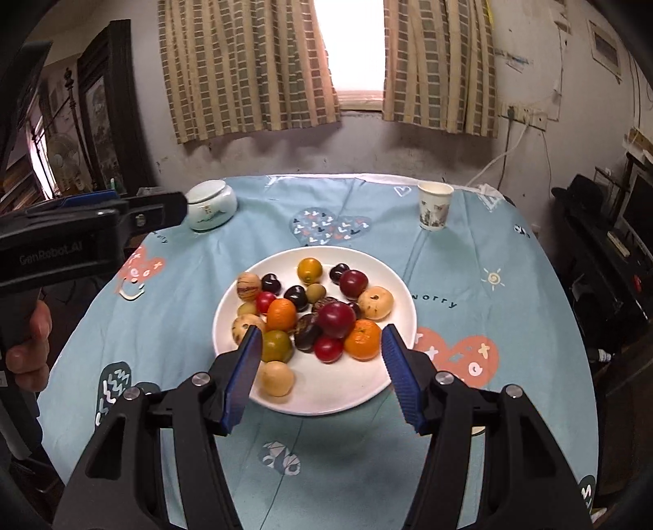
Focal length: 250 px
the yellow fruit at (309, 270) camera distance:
353 millimetres
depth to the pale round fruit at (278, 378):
234 millimetres
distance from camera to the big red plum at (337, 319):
259 millimetres
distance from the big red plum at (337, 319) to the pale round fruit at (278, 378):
87 millimetres
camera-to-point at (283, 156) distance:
1137 millimetres
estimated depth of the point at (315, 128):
1010 millimetres
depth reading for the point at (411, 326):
273 millimetres
